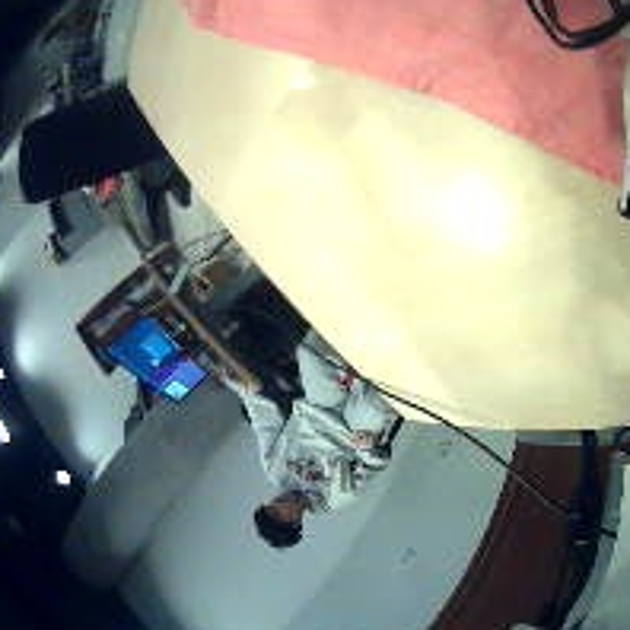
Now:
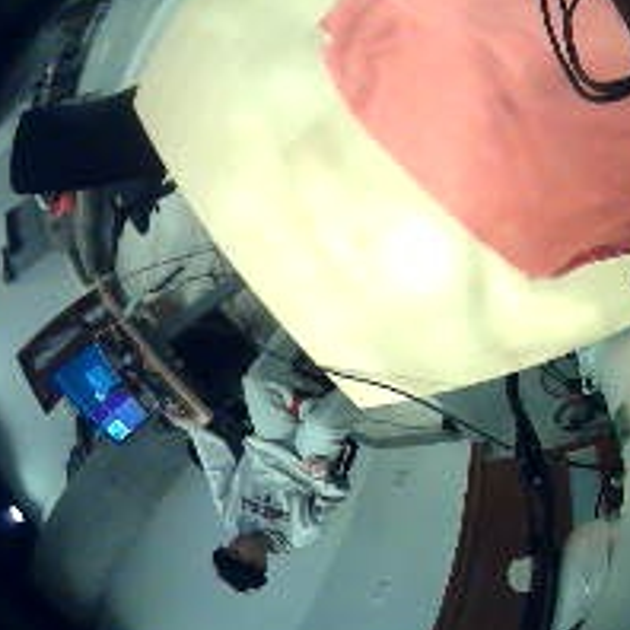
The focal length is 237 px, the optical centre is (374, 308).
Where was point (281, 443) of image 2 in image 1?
[330, 411]
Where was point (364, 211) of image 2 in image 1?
[414, 202]
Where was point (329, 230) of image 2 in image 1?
[360, 229]
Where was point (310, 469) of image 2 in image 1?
[356, 439]
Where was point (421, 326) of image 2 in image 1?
[491, 367]
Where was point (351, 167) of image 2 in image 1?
[387, 124]
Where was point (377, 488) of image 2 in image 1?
[417, 459]
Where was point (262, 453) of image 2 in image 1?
[311, 418]
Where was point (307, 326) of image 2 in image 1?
[342, 336]
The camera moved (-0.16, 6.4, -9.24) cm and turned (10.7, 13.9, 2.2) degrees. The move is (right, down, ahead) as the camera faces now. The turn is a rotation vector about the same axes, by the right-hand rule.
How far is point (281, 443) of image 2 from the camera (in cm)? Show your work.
Same point in image 1: (330, 411)
Lens distortion: too large to triangulate
Depth by eye: about 101.6 cm
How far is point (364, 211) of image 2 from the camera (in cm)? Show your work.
Same point in image 1: (414, 202)
Lens distortion: too large to triangulate
Depth by eye: about 23.7 cm
